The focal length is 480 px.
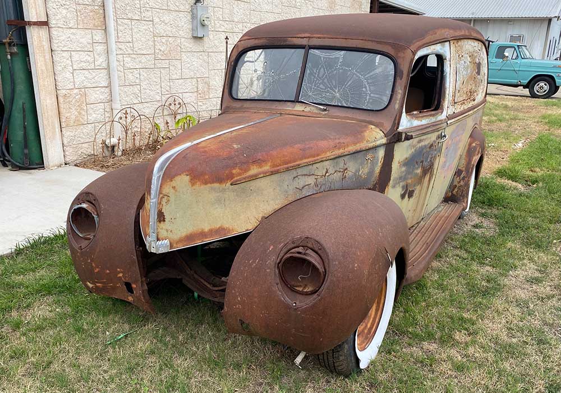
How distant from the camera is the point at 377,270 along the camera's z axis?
2309 millimetres

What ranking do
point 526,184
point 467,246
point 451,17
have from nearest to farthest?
1. point 467,246
2. point 526,184
3. point 451,17

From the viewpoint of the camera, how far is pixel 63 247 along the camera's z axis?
162 inches

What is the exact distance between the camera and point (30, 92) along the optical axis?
5.88 m

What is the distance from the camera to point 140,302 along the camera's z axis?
2781 mm

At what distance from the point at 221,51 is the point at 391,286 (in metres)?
6.36

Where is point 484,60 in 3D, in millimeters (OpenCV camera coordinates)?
(2107, -1402, 4977)

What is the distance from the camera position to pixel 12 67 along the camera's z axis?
5.71m

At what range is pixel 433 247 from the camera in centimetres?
365

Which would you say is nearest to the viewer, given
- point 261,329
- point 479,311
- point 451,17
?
point 261,329

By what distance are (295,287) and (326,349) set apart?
0.35 metres

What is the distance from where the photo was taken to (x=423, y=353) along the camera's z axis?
9.61 ft

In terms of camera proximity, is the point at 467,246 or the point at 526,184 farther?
the point at 526,184

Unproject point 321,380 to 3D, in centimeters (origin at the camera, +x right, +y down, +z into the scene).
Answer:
(22, 102, 267)

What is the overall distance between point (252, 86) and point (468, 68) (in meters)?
1.98

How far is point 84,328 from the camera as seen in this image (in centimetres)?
307

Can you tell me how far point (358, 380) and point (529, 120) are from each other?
10.6m

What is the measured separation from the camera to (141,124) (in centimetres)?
714

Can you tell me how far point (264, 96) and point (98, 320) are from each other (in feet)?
6.33

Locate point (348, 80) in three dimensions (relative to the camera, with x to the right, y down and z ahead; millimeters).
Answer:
(471, -805, 3340)

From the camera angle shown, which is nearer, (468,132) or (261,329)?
(261,329)

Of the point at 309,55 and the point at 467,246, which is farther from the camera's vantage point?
the point at 467,246

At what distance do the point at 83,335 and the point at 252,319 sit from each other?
1328 millimetres
